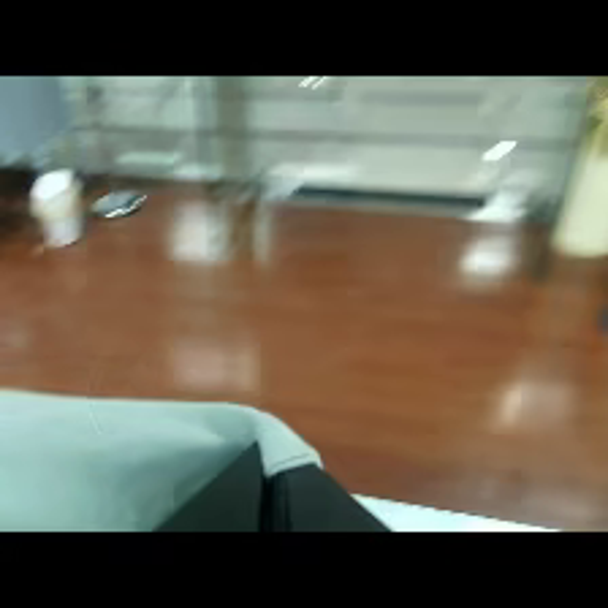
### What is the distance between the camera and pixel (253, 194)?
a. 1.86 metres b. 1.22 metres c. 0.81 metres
b

